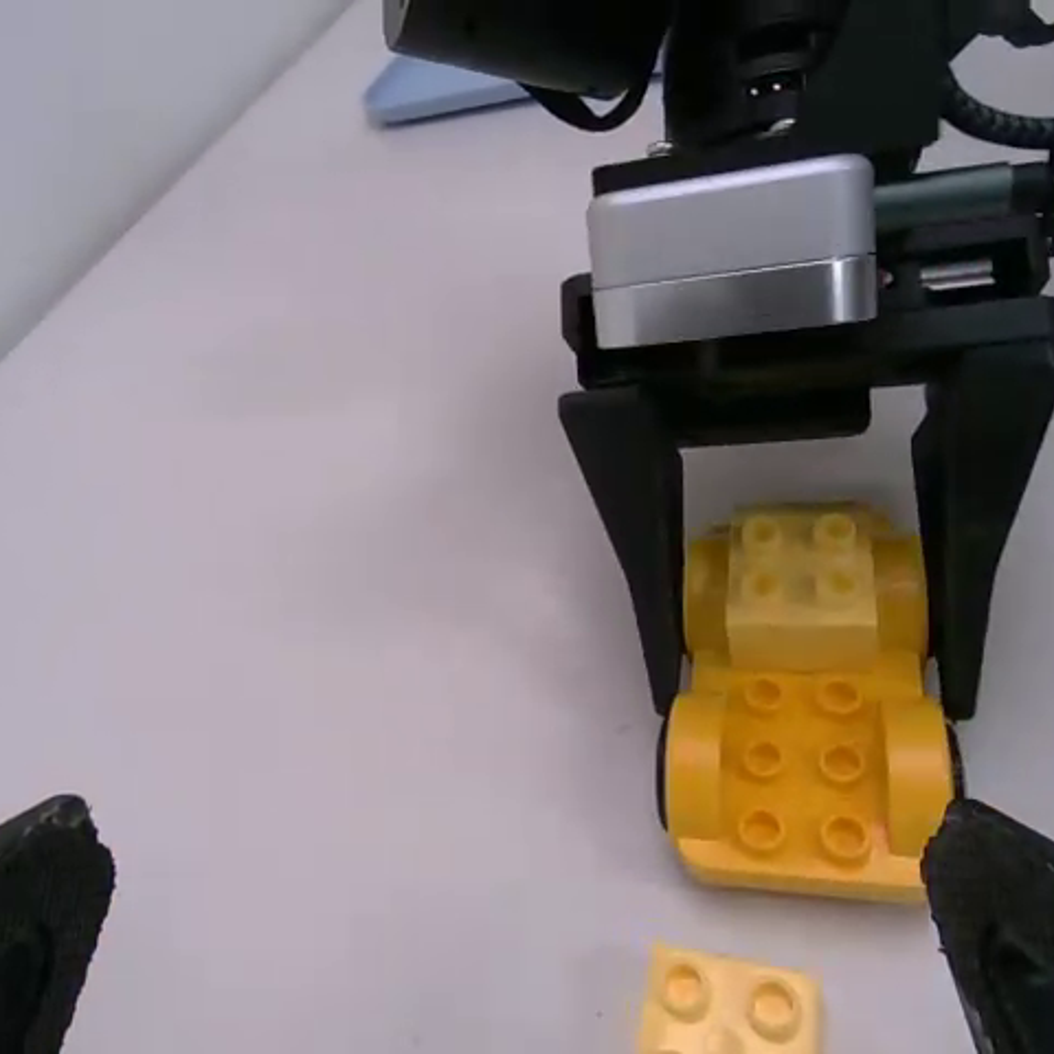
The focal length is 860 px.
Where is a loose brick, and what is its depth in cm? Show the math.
Location: (721, 1006)
Endpoints: (644, 1000), (822, 1000)
Apparent size = 822 - 644 = 178 px
Physical size: about 3.2 cm
Distance from the camera = focal length * physical size / apparent size = 860 * 3.2 / 178 = 15.5 cm
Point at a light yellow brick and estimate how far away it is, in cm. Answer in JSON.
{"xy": [800, 593], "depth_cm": 19.2}
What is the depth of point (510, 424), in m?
0.32
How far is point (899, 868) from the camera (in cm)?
16.7
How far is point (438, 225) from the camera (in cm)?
45.0
